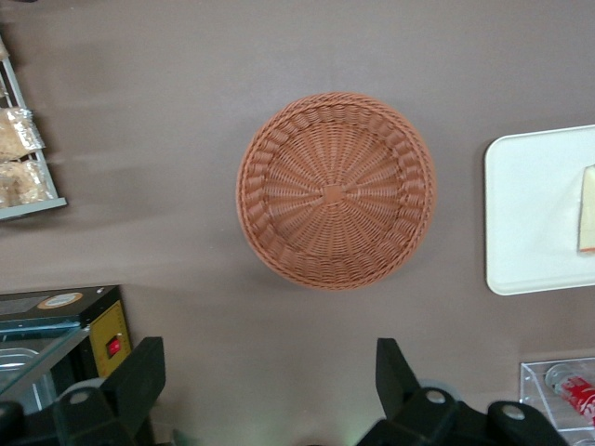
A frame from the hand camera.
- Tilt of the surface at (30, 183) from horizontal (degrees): 4°
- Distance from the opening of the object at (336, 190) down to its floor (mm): 47 mm
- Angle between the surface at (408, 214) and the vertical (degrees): 36°
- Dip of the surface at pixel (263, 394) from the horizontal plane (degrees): 0°
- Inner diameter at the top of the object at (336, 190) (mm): 274 mm
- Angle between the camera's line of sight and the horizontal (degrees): 78°
